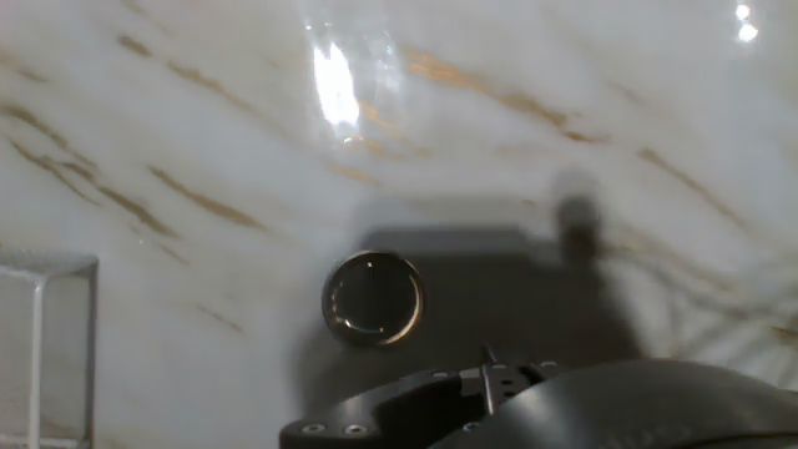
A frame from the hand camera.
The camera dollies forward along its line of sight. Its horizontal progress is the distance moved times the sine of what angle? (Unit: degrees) 6
